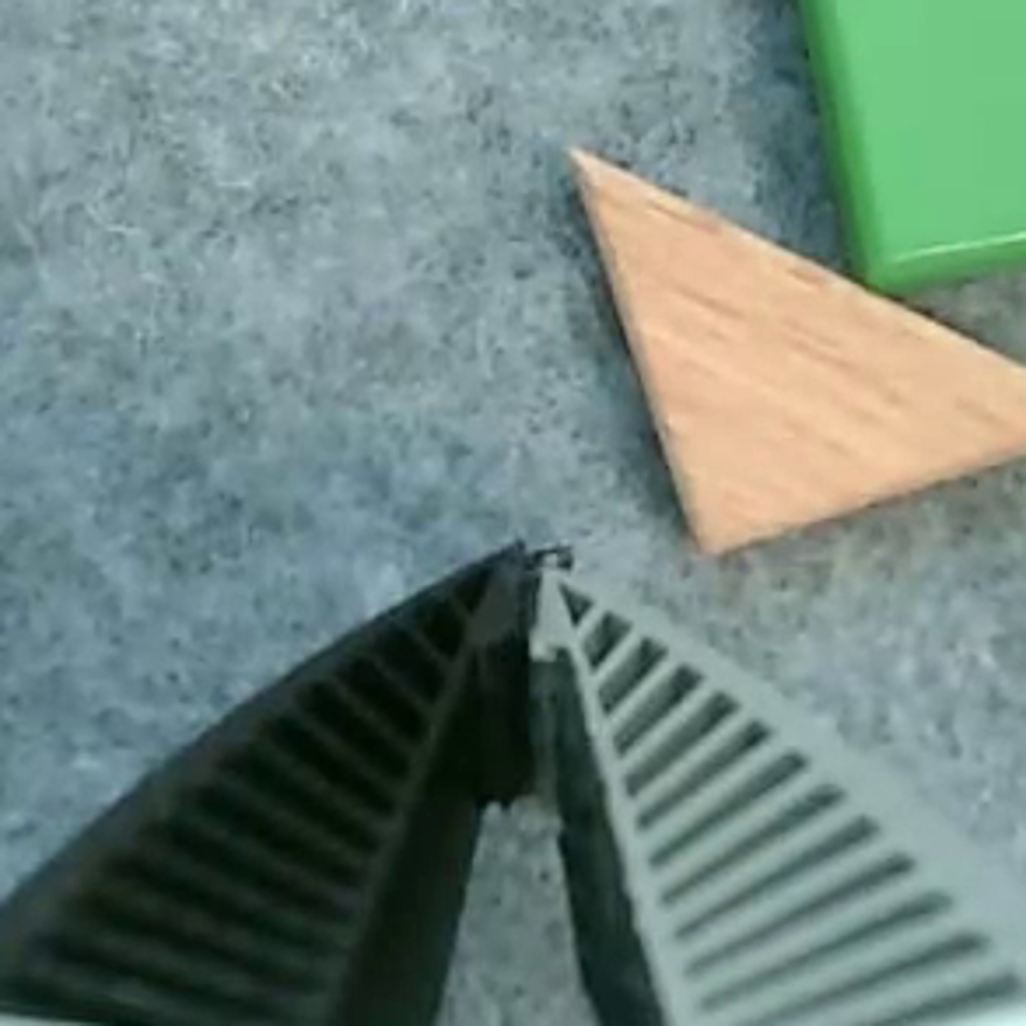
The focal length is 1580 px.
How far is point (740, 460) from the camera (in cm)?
12.6
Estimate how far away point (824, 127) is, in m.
0.131
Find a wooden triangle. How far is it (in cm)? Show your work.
Pixel: (807, 397)
Edges: (717, 551), (848, 280)
Apparent span = √((848 − 717)² + (551 − 280)²) = 301 px
Real span ≈ 2.4 cm
Depth = focal length × real span ÷ apparent span = 1580 × 2.4 ÷ 301 = 12.6 cm
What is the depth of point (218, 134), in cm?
13.9
